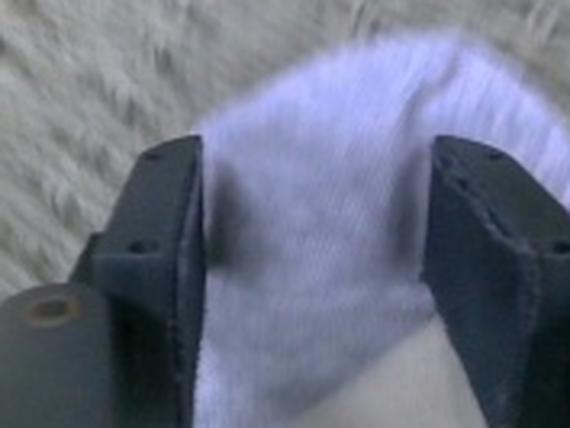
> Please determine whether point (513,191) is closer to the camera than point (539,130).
Yes.
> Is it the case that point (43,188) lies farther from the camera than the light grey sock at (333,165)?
Yes.
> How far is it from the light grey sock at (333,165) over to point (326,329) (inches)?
0.9 inches.
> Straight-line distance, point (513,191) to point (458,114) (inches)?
0.7 inches.
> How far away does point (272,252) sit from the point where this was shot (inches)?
3.9 inches.
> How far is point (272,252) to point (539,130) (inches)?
1.8 inches.
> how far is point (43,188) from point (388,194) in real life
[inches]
2.4 inches.
